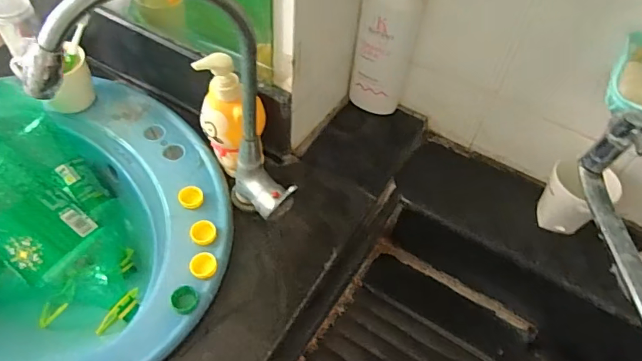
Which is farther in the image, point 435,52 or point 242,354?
point 435,52

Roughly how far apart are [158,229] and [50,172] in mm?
170

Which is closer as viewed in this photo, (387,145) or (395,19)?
(395,19)

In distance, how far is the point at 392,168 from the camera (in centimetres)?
72.4

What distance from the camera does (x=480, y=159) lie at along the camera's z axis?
0.761 meters

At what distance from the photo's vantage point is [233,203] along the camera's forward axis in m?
0.626

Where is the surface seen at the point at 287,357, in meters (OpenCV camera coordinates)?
(-0.039, 0.206, 0.532)

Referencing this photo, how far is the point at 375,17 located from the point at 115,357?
0.541 metres

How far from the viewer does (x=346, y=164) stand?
0.678 meters

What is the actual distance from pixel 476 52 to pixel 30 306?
730mm

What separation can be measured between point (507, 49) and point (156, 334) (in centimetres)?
58.1

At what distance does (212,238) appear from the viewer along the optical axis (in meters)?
0.572

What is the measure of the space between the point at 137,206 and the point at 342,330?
348 millimetres

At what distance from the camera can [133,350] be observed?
1.611 ft

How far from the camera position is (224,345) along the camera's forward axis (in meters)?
0.513

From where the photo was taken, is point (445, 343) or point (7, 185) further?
point (445, 343)

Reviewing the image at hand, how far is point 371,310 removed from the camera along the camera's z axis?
72.8cm

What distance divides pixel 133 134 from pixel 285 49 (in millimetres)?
286

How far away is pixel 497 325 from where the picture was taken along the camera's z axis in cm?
76.5

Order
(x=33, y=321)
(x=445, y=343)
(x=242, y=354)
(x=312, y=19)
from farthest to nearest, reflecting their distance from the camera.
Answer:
(x=445, y=343) > (x=33, y=321) > (x=312, y=19) > (x=242, y=354)

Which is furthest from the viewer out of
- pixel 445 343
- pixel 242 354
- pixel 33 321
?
pixel 445 343

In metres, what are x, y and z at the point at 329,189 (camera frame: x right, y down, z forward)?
(0.012, 0.013, 0.654)

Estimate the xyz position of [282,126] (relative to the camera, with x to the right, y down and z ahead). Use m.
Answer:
(-0.053, -0.074, 0.627)
